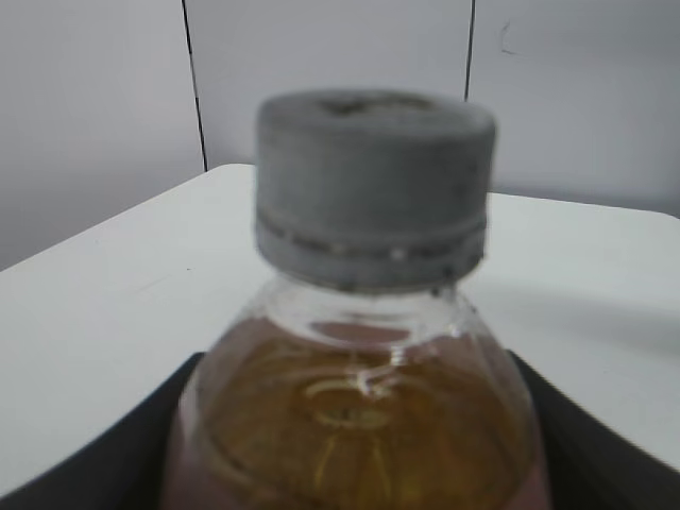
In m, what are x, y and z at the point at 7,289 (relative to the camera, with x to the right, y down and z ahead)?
(-0.272, 0.043, 0.433)

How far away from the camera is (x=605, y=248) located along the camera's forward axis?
1.546 feet

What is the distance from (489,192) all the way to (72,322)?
44.6 centimetres

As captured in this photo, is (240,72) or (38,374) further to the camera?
(240,72)

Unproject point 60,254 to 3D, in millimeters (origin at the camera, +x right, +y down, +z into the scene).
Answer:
(-260, 16, 491)

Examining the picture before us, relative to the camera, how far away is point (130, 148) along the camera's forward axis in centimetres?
66.5

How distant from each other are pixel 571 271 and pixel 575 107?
0.724ft

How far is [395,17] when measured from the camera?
1.953ft

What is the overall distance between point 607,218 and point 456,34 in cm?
25.3

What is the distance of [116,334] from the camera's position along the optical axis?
372 millimetres

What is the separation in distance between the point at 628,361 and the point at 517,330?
68 millimetres

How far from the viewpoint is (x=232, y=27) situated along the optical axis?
67.3 centimetres

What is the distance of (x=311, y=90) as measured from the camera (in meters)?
0.664

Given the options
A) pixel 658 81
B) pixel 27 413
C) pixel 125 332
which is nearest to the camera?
pixel 27 413

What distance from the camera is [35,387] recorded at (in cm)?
32.2

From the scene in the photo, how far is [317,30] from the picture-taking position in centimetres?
63.4

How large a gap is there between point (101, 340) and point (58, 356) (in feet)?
0.089

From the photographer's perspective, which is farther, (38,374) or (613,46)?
(613,46)

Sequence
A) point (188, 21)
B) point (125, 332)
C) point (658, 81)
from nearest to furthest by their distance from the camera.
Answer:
point (125, 332), point (658, 81), point (188, 21)

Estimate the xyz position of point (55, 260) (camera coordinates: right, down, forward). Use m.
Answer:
(-0.257, 0.021, 0.477)

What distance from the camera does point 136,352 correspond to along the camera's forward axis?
0.352m

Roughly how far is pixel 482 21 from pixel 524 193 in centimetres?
19.9

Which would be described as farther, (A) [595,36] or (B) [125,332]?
(A) [595,36]
